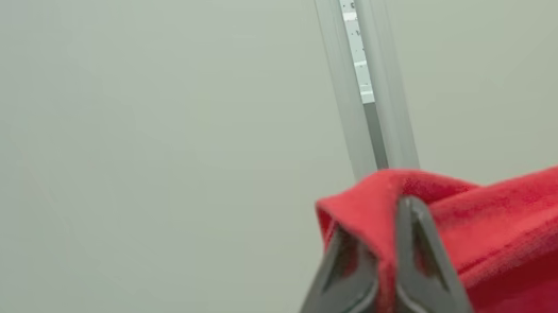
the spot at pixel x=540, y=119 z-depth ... 65.8 cm
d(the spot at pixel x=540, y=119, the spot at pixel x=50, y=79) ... 60.3 cm
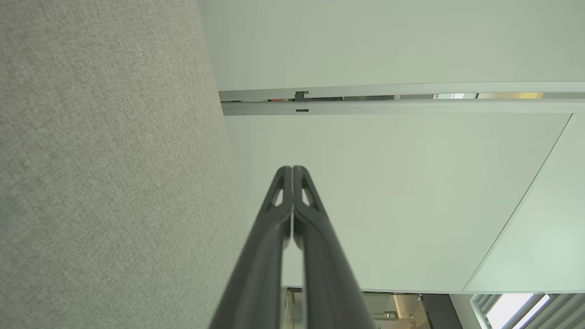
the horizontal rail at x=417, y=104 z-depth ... 68.6 cm
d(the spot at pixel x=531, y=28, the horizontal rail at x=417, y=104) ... 29.5 cm
